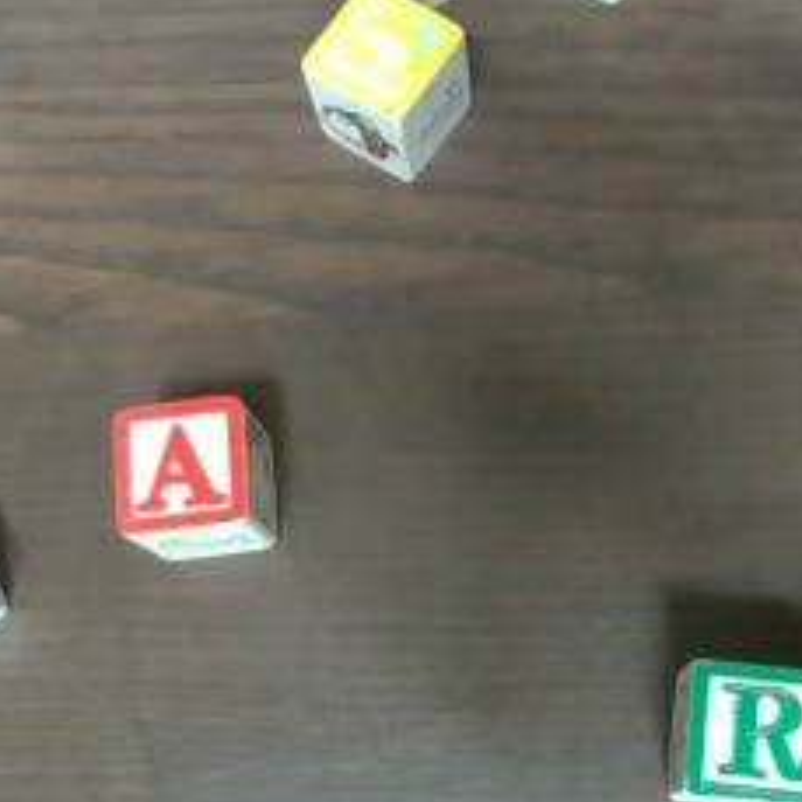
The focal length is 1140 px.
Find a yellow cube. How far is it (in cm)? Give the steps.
Location: (386, 75)
Opposite edges: (322, 34), (456, 123)
Size in the image = sqrt((456 - 322)^2 + (123 - 34)^2) = 161 px
Physical size: about 4.0 cm
Distance from the camera = focal length * physical size / size in the image = 1140 * 4.0 / 161 = 28.3 cm
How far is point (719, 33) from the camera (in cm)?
30.4
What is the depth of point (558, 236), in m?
0.294
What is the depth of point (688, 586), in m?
0.270
